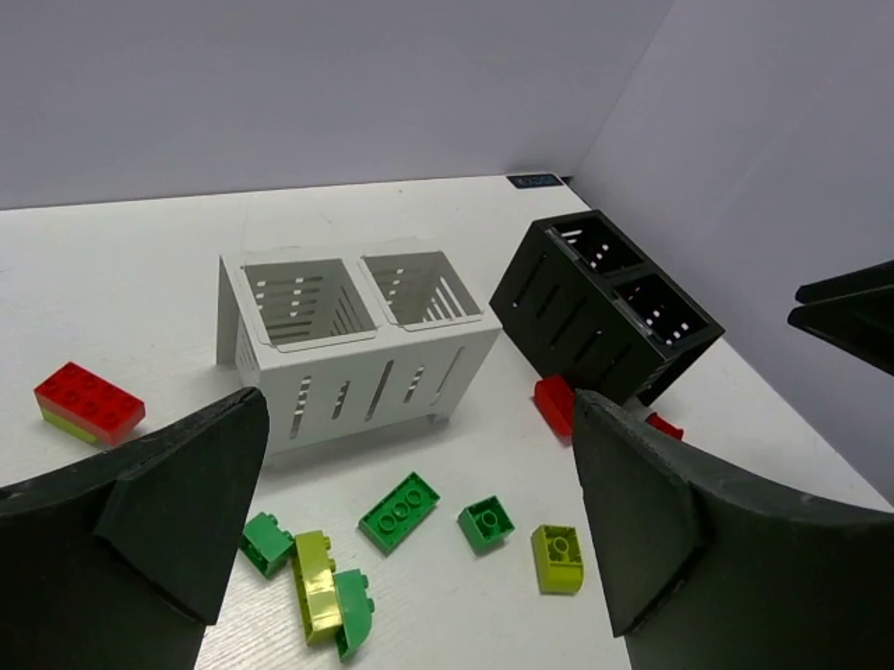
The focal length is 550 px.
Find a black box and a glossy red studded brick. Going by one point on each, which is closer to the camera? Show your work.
Black box: pixel (597, 317), depth ≈ 51.3 cm
Glossy red studded brick: pixel (73, 394), depth ≈ 38.0 cm
Depths: 38.0 < 51.3
Closer: glossy red studded brick
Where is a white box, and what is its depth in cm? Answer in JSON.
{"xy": [358, 338], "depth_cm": 37.3}
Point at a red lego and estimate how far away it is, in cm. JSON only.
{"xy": [553, 397], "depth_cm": 54.7}
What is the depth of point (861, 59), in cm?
61.9
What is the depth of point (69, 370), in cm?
39.1
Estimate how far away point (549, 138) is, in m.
0.858
